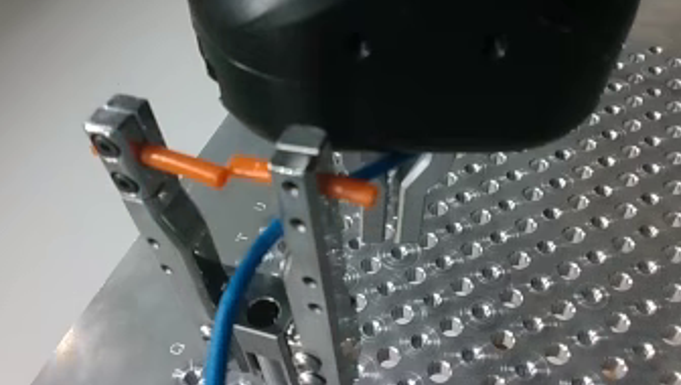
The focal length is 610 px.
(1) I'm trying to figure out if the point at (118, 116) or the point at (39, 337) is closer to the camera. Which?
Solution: Comparing the point at (118, 116) and the point at (39, 337), the smaller distance from the camera belongs to the point at (118, 116).
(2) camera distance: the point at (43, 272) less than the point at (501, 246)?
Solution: no
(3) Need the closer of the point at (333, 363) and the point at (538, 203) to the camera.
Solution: Between the point at (333, 363) and the point at (538, 203), the one more in the foreground is the point at (333, 363).
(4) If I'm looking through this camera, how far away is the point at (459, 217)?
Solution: Relative to the camera, the point at (459, 217) sits at a depth of 0.293 m.
